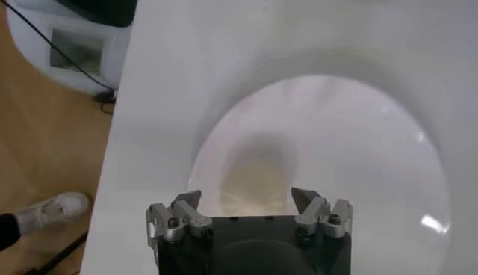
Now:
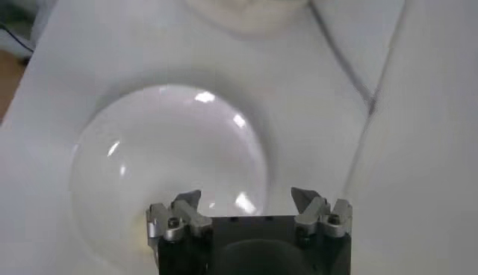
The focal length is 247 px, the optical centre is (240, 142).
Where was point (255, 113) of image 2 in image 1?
[401, 98]
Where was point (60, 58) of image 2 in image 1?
[151, 75]
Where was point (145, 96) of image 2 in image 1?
[261, 100]
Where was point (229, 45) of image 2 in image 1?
[350, 13]
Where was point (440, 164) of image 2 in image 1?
out of view
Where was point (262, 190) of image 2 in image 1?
[440, 205]
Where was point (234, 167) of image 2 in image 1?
[388, 177]
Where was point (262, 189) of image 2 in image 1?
[440, 203]
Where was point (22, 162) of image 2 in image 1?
[130, 208]
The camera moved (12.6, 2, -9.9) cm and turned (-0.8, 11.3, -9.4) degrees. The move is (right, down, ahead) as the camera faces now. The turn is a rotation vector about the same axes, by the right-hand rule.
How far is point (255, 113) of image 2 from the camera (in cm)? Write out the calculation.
In image 1: (401, 98)
Lens distortion: small
Without the rotation = (401, 98) rotated by (0.8, -11.3, 9.4) degrees = (344, 120)
Parallax in x = 344 - 255 = 89 px
Pixels from centre = 344 - 240 = 104 px
Depth = (focal length * move right - pixels from centre * move ahead) / parallax = (247 * 12.6 - 104 * (-9.9)) / 89 = (3112.2 - (-1029.6)) / 89 = 4141.8 / 89 = 46.5 cm
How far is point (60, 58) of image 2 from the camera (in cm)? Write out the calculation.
In image 1: (151, 75)
Lens distortion: small
Without the rotation = (151, 75) rotated by (0.8, -11.3, 9.4) degrees = (105, 46)
Parallax in x = 105 - 60 = 45 px
Pixels from centre = 105 - 240 = -135 px
Depth = (focal length * move right - pixels from centre * move ahead) / parallax = (247 * 12.6 - (-135) * (-9.9)) / 45 = (3112.2 - 1336.5) / 45 = 1775.7 / 45 = 39.5 cm
